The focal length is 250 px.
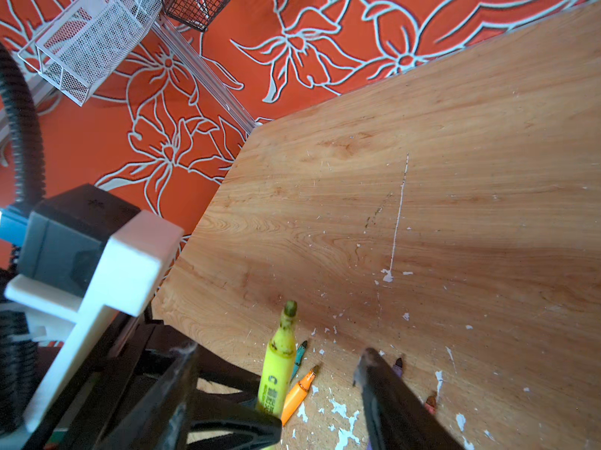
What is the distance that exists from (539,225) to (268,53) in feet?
1.947

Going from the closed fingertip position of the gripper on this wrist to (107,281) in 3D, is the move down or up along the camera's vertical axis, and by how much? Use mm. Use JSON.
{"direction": "up", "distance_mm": 28}

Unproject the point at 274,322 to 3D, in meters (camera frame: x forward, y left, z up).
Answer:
(0.355, 0.039, -0.127)

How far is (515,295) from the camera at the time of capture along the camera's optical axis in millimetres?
224

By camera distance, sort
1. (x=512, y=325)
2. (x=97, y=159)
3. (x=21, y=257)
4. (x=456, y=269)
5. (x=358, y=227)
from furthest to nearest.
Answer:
(x=97, y=159)
(x=358, y=227)
(x=456, y=269)
(x=512, y=325)
(x=21, y=257)

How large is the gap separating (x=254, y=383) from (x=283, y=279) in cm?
23.8

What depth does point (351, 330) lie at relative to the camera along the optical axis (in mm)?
287

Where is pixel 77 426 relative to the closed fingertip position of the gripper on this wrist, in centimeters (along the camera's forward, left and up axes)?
(0.6, 8.5, -3.3)

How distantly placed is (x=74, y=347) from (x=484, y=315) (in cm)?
27.8

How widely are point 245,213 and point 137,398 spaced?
45.4 cm

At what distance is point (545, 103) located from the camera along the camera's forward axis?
289 mm

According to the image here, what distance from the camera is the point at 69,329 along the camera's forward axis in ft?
0.310

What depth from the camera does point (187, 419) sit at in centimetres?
8.4

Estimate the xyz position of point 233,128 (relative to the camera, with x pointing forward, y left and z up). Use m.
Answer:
(0.808, 0.224, 0.299)

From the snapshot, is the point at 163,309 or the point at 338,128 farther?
the point at 163,309

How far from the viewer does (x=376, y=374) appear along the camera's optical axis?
84 millimetres

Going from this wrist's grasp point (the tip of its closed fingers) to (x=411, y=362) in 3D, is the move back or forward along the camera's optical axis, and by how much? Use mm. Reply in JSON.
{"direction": "forward", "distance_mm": 146}

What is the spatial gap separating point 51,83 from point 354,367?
0.718 m

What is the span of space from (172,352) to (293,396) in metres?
0.180

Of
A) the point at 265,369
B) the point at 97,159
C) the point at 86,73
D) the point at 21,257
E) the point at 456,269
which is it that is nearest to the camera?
the point at 21,257

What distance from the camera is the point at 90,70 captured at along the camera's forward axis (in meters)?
0.451

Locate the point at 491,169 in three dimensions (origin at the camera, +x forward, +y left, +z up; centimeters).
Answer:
(28.8, -20.3, 5.6)

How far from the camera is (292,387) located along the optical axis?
0.292m

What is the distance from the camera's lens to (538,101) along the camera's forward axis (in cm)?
29.6

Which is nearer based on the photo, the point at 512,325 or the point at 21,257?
the point at 21,257

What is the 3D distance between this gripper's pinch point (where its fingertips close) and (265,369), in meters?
0.042

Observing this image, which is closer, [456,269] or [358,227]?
[456,269]
